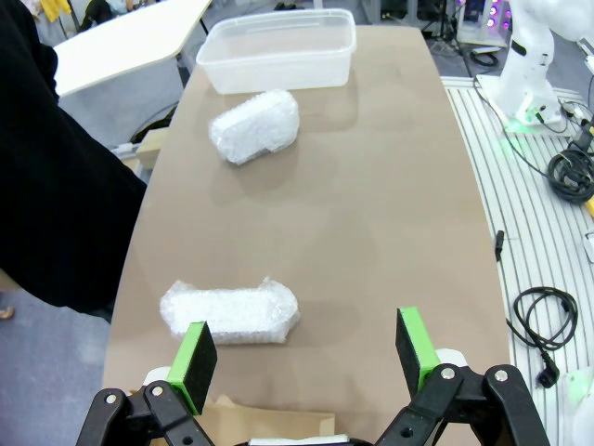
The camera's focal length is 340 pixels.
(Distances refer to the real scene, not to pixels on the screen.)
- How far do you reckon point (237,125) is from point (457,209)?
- About 15 in.
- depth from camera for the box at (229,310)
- About 15 in.
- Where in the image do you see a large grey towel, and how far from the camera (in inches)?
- Not visible.
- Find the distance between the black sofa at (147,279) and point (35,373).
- Not in frame.
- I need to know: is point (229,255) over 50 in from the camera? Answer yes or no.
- No.
